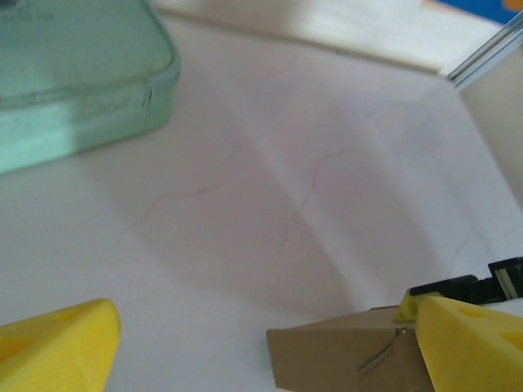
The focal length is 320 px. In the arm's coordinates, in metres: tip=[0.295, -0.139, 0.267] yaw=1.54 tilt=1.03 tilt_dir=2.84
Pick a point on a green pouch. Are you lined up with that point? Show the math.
Green pouch: pixel (73, 82)
Spot straight below the gripper: (158, 359)
Offset right in the image ≈ -0.118 m
Offset up in the image ≈ 0.212 m
Image right, in the arm's axes = (cos(yaw), sin(yaw)) = (cos(1.54), sin(1.54)) = (0.031, 1.000)
Image up, in the arm's axes = (-sin(yaw), cos(yaw)) = (-1.000, 0.031)
Move = offset right * image right + offset up * image up = -0.118 * (0.031, 1.000) + 0.212 * (-1.000, 0.031) = (-0.216, -0.111) m
Target = tip + move = (0.295, -0.139) + (-0.216, -0.111) = (0.079, -0.250) m
Distance to move = sqrt((-0.216)^2 + (-0.111)^2) = 0.243 m
Lined up (within 0.02 m)? 0.243 >= 0.02, so no
